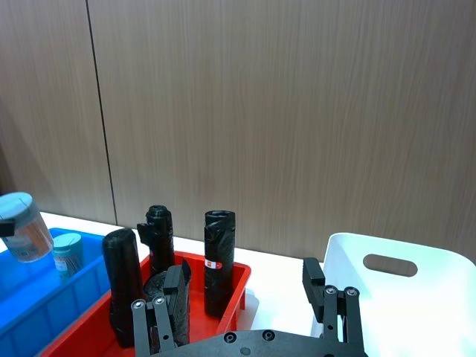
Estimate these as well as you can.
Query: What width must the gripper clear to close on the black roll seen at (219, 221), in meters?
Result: 0.040
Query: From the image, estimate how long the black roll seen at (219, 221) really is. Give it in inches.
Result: 6.5
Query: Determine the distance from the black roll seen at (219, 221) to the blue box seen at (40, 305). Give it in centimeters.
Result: 25.8
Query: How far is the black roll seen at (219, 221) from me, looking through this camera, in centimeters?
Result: 42.1
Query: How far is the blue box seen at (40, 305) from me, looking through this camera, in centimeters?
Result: 38.1
